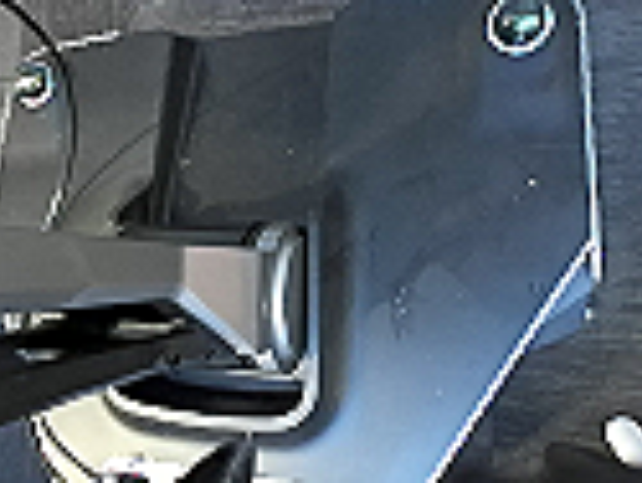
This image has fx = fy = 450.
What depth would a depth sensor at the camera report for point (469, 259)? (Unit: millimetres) 386
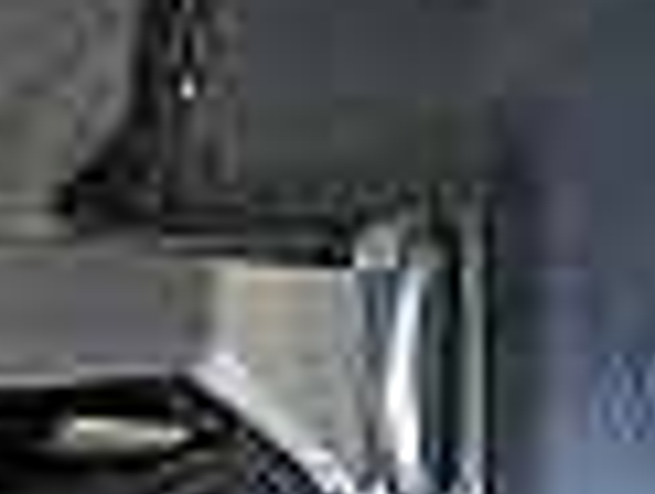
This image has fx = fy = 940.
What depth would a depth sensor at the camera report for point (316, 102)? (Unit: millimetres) 492
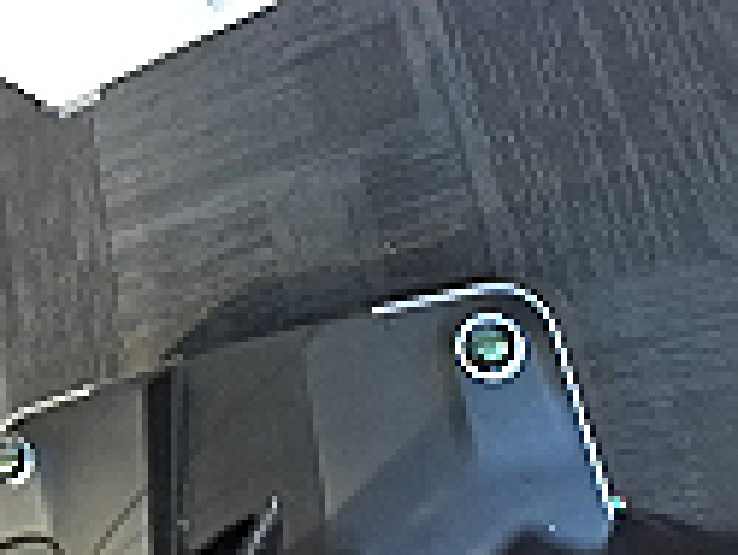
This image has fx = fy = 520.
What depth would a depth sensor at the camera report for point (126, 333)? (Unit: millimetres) 892
